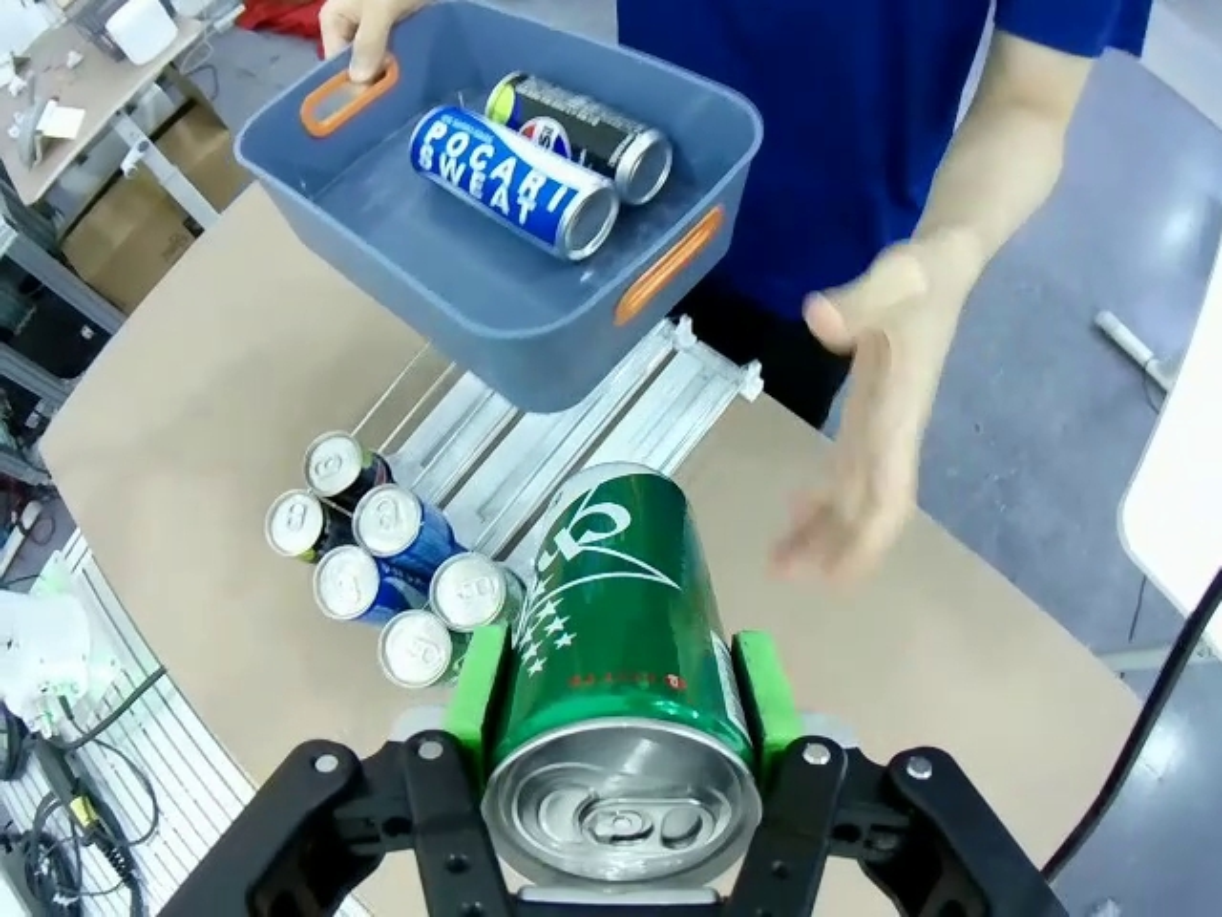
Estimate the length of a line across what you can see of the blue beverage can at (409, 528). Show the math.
Physical size ≈ 4.8 cm
Opposite edges: (386, 561), (426, 505)
Size in the image = √((426 − 386)² + (561 − 505)²) = 69 px
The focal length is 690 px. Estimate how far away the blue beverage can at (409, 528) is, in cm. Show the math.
Distance = focal length × physical size / size in the image = 690 × 4.8 / 69 = 48.0 cm
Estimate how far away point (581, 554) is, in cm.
15.3
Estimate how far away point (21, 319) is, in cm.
139.2
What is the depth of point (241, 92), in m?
2.091
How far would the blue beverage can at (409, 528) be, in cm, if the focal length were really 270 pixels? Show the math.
Distance = focal length × physical size / size in the image = 270 × 4.8 / 69 = 18.8 cm
